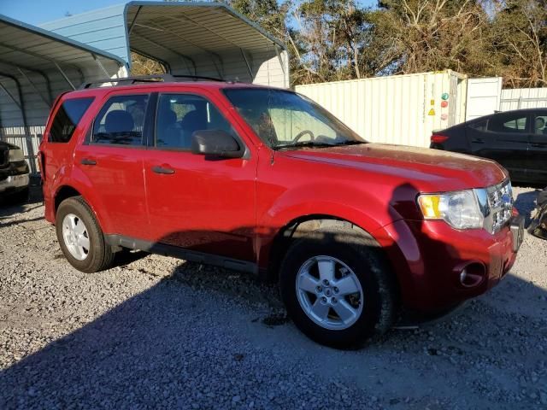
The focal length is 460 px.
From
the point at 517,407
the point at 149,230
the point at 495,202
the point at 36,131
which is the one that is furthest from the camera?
the point at 36,131

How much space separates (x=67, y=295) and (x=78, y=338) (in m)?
0.98

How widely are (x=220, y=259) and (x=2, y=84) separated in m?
14.9

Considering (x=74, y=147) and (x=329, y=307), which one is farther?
(x=74, y=147)

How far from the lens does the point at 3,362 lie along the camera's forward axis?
3135 mm

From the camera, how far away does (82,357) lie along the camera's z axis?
3178mm

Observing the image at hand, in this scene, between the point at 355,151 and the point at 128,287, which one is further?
the point at 128,287

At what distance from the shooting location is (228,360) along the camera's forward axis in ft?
10.2

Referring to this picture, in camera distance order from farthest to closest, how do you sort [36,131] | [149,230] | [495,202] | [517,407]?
[36,131]
[149,230]
[495,202]
[517,407]

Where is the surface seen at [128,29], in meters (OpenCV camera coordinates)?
(-3.86, -4.68, 12.15)

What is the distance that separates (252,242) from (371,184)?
3.42 ft

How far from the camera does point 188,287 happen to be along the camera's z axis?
4.39 metres

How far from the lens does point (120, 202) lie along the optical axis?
4273 millimetres

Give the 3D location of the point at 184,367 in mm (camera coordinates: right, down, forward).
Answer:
(-593, 1081, 3025)

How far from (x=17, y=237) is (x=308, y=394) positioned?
17.6 feet

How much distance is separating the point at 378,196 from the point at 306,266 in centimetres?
73

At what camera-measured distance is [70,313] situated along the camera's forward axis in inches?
155

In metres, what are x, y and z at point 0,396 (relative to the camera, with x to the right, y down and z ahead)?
(-1.65, 1.16, 2.75)

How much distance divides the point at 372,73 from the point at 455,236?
22602mm

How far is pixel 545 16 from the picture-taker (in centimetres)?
2089

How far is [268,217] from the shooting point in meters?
3.32

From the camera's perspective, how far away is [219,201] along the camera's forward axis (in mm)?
3572

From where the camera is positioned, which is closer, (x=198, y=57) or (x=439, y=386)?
(x=439, y=386)
